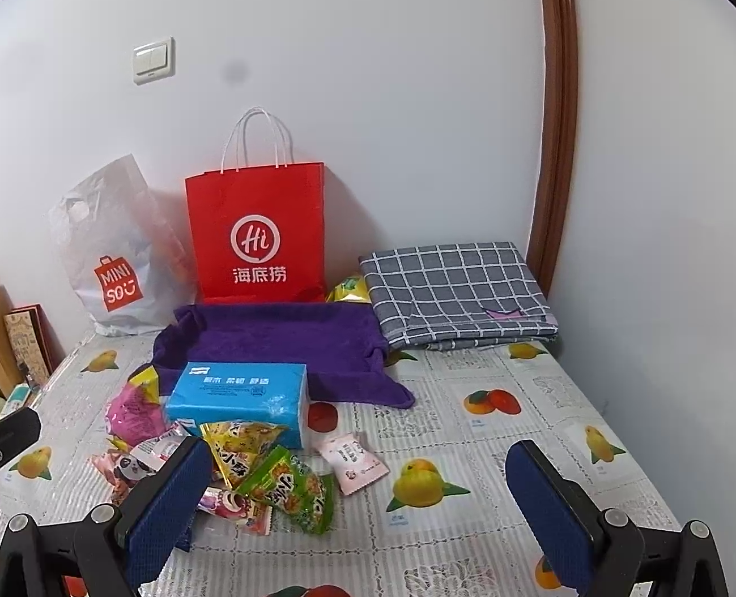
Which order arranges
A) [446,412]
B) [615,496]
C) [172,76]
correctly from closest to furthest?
[615,496] → [446,412] → [172,76]

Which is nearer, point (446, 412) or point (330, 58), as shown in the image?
point (446, 412)

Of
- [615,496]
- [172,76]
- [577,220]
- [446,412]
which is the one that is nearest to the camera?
[615,496]

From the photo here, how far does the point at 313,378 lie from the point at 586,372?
0.544 meters

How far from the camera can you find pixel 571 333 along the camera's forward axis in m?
0.647

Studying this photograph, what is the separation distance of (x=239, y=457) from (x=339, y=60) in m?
0.639

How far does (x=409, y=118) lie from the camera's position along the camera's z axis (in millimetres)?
597

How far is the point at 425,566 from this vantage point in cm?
22.7

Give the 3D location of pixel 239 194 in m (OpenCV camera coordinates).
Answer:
(-0.204, -0.172, 0.518)

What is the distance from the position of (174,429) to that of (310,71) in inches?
23.95

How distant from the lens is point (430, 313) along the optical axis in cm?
57.9

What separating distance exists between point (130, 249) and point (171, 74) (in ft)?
1.150

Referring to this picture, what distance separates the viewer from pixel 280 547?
23.8cm

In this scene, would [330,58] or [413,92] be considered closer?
[330,58]

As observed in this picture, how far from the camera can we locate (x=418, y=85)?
56.9cm

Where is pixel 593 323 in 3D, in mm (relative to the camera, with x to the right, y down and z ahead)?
(441, 37, 580)

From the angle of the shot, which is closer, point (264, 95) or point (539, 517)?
point (539, 517)

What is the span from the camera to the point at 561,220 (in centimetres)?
65.6

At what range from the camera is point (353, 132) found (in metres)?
0.599

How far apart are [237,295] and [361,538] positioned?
465 millimetres

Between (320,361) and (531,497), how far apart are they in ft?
1.425

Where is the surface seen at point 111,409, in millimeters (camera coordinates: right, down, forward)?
(-294, 118, 306)

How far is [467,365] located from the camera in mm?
508
